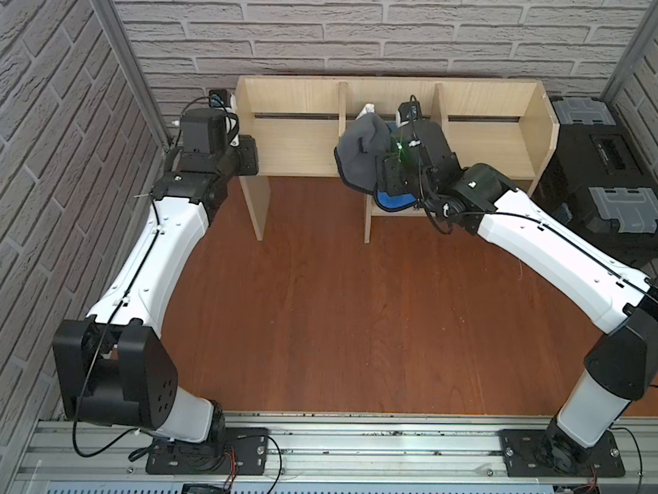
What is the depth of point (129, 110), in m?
1.087
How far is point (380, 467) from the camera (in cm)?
74.5
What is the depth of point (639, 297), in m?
0.452
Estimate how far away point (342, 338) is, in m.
0.886
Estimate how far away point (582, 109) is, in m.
1.063
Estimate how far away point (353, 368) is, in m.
0.846
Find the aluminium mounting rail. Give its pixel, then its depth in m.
(70, 452), 0.404 m
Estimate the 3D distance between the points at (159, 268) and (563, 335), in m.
0.797
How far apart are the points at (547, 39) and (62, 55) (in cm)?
103.2
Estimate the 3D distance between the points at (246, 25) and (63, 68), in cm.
38.2
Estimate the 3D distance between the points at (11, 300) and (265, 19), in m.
0.722
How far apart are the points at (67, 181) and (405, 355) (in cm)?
74.0
